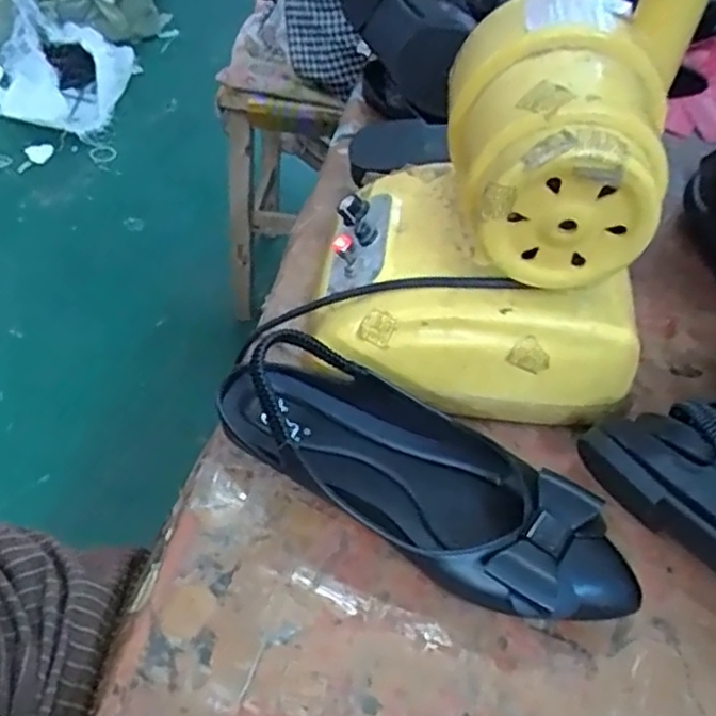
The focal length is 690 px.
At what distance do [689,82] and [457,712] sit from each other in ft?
1.859

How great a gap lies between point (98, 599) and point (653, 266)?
0.502m

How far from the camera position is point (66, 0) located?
6.946 feet

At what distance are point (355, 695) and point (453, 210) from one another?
307 millimetres

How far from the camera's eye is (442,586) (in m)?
0.373

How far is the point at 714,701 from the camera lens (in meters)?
0.352

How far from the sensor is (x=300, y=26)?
3.432 feet

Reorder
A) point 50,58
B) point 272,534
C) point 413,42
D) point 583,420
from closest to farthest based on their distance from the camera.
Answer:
point 272,534
point 583,420
point 413,42
point 50,58

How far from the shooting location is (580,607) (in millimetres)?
355

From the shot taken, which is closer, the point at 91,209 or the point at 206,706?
the point at 206,706

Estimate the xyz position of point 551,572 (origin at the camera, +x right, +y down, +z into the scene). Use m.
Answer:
(0.099, 0.110, 0.354)

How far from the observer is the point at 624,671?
0.358 metres

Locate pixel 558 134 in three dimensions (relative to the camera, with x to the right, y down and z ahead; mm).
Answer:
(97, -107, 331)

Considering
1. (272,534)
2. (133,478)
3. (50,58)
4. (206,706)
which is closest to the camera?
(206,706)

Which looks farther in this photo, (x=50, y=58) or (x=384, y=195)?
(x=50, y=58)

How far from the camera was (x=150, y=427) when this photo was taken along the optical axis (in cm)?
137.4

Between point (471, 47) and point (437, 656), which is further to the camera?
point (471, 47)

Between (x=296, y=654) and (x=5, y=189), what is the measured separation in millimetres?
1709

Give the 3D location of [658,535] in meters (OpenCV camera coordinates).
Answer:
(0.177, 0.104, 0.405)

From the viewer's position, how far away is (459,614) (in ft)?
1.215

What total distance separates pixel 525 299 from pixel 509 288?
1.2 centimetres

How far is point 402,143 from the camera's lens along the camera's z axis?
57.6cm

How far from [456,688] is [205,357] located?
1.292 m
